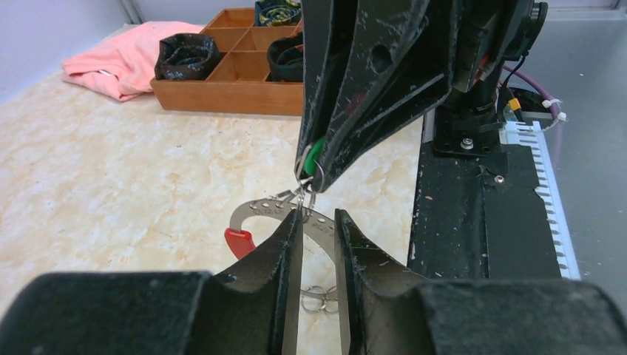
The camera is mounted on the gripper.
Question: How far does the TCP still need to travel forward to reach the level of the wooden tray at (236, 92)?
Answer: 11.1 inches more.

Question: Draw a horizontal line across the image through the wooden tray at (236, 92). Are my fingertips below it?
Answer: Yes.

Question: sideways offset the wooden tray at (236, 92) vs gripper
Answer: 4.4 inches to the left to line up with the wooden tray at (236, 92).

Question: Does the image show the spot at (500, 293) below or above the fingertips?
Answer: In the image, the spot at (500, 293) is below the fingertips.

